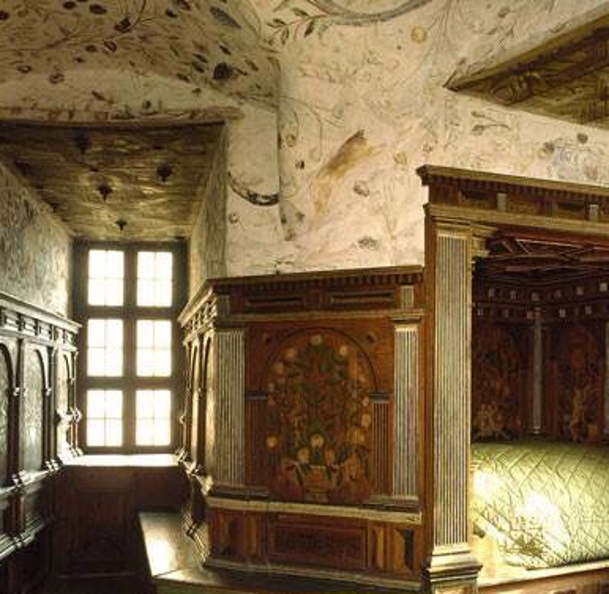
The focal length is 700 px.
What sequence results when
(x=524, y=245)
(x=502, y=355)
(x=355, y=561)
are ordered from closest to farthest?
1. (x=355, y=561)
2. (x=524, y=245)
3. (x=502, y=355)

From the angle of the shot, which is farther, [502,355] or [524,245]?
[502,355]

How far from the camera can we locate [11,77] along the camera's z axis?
15.2 feet

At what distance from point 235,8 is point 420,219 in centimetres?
141

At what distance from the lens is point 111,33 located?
4.27 meters

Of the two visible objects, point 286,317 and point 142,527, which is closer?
point 286,317

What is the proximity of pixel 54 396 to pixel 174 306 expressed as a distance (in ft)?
6.22

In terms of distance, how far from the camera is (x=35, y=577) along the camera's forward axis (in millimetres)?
5162

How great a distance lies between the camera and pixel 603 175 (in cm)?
377

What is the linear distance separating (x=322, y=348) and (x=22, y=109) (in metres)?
2.63

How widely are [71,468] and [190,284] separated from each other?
2.31 metres

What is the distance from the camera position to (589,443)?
5.76 metres

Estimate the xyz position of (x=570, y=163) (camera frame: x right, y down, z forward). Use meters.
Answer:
(1.41, -0.70, 3.70)

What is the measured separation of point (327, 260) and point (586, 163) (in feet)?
4.86

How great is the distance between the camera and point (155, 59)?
14.8 ft

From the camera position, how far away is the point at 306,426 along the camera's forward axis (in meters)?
3.52

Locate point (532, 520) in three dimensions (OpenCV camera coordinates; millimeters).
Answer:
(1315, 1292, 3843)

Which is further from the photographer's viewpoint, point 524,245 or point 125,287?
point 125,287

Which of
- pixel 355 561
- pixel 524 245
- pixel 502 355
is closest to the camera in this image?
pixel 355 561

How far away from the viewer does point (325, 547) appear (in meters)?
3.41

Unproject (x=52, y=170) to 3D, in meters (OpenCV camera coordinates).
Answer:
(-1.91, -0.94, 5.57)

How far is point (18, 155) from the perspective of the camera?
5263mm

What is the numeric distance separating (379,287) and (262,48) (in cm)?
147
